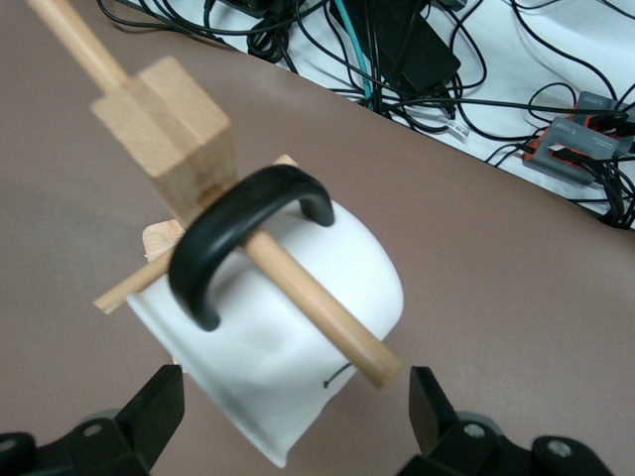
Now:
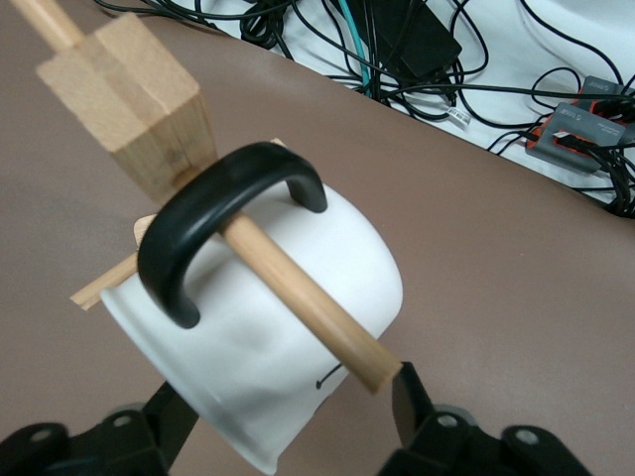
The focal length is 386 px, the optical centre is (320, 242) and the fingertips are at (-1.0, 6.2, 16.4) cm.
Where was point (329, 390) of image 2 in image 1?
[335, 389]
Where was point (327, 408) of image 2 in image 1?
[333, 405]
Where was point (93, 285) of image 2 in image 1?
[115, 290]
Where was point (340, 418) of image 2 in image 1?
[343, 415]
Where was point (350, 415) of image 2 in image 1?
[353, 411]
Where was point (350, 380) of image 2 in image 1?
[356, 378]
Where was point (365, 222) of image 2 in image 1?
[369, 235]
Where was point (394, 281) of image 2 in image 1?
[395, 288]
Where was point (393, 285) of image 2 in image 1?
[395, 292]
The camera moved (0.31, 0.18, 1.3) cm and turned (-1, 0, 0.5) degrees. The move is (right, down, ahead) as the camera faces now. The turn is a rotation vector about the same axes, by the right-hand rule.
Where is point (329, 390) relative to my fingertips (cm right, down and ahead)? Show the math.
Same point in image 1: (335, 389)
Lens distortion: small
Without the rotation = (335, 389) rotated by (1, 0, -0.5) degrees = (336, 381)
Shift in y = 381 − 390 = -9 px, too small to triangulate
Depth ≈ 14.2 cm
Right of the camera = (x − centre x) × depth / focal length = (329 − 320) × 14.2 / 386 = 0.3 cm
Down from the camera = (y − centre y) × depth / focal length = (390 − 242) × 14.2 / 386 = 5.4 cm
Offset = (right, down, depth) − fingertips = (0.3, 5.4, 14.2) − (-1.0, 6.2, 16.4) = (1.3, -0.8, -2.2) cm
If I closed now, would that point be between the fingertips? yes
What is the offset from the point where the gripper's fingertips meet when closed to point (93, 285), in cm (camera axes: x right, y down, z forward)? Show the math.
Same point in image 1: (115, 290)
Lens distortion: small
Without the rotation = (115, 290) rotated by (1, 0, -0.5) degrees = (116, 285)
Shift in x = 116 − 93 = 23 px
Pixels from centre = 116 − 320 = -204 px
Depth = (focal length × move right − pixels from centre × move ahead) / shift = (386 × 0.31 − (-204) × 1.3) / 23 = (119.66 − (-265.2)) / 23 = 384.86 / 23 = 16.7 cm
Right of the camera = (x − centre x) × depth / focal length = (93 − 320) × 16.7 / 386 = -9.8 cm
Down from the camera = (y − centre y) × depth / focal length = (285 − 242) × 16.7 / 386 = 1.9 cm
Offset = (right, down, depth) − fingertips = (-9.8, 1.9, 16.7) − (-1.0, 6.2, 16.4) = (-8.8, -4.3, 0.3) cm
If I closed now, would that point be between the fingertips? no
